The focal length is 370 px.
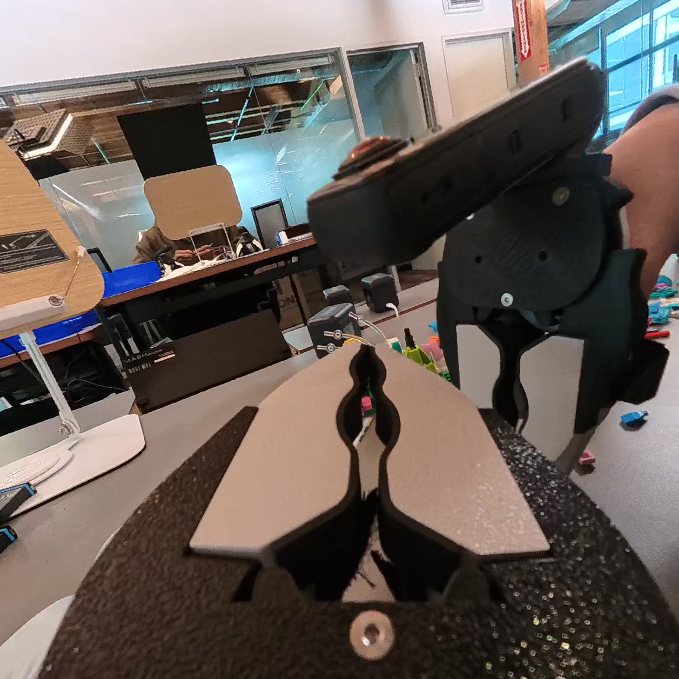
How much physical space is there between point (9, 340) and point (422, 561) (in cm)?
204.4

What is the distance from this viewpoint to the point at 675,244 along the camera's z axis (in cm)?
15.6

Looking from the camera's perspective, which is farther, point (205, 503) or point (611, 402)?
point (611, 402)

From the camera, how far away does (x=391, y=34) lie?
410.1 cm

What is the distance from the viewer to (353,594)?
0.168 meters

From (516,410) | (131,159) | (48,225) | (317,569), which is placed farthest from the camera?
(131,159)

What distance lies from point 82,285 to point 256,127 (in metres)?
3.916

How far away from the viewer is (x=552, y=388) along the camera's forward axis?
5.88 inches

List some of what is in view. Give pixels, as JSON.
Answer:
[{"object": "small pink brick", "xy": [587, 458]}]

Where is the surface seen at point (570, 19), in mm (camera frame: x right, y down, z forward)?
(2673, -3599, 4469)

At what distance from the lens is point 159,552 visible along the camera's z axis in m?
0.062

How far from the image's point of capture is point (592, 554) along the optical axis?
5.6 centimetres

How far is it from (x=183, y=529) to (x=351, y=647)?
0.036m

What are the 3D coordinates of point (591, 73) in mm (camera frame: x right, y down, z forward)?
(83, -85, 125)

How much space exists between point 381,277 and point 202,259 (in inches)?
52.03

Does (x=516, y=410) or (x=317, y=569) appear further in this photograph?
(x=516, y=410)

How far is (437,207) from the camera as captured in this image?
0.101 m

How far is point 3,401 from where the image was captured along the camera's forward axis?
2194mm
